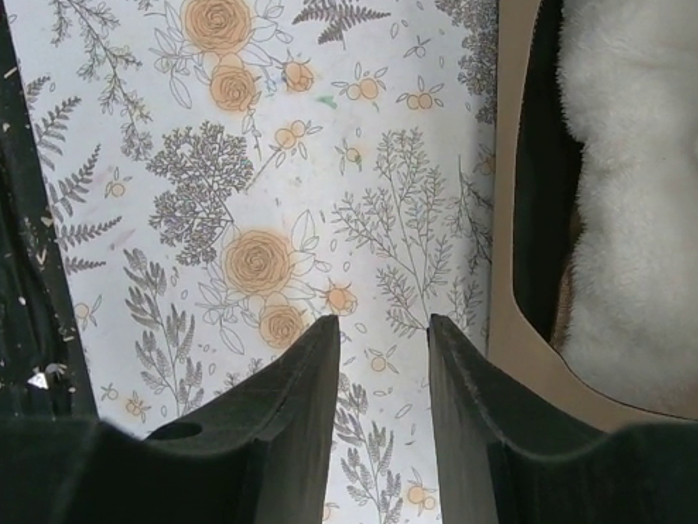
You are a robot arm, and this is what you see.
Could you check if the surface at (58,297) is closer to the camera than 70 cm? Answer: Yes
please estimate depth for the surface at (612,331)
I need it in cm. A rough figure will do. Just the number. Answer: 29
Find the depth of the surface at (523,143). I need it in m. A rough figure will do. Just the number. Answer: 0.35
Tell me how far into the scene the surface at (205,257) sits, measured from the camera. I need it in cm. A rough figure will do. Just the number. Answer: 34
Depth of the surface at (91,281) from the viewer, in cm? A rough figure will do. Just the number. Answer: 33
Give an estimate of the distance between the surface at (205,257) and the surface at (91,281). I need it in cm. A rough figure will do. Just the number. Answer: 7
